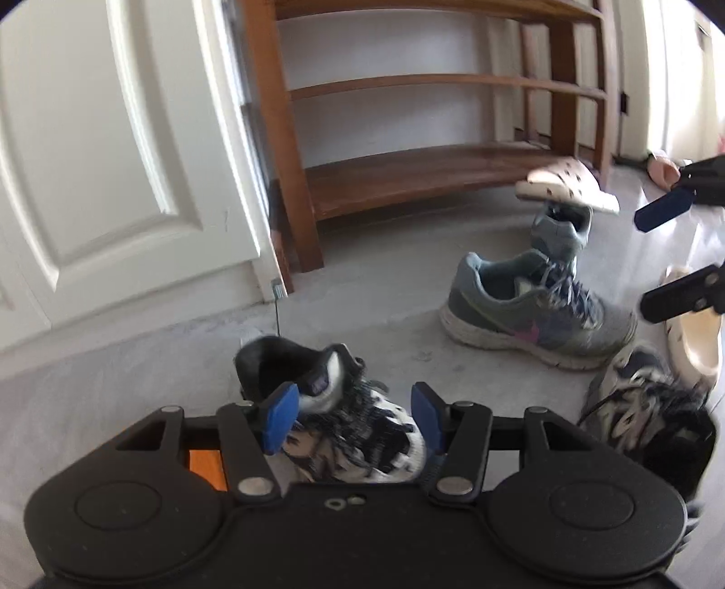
farther item, the white panelled door located at x=113, y=159 vs the brown wooden shoe rack located at x=408, y=177: the brown wooden shoe rack
estimated 3D distance, the brown wooden shoe rack located at x=408, y=177 to the white panelled door located at x=113, y=159: 43.0 cm
depth at the spot at pixel x=472, y=105: 67.3 cm
the spot at pixel x=386, y=303 distance from viewpoint: 42.8 cm
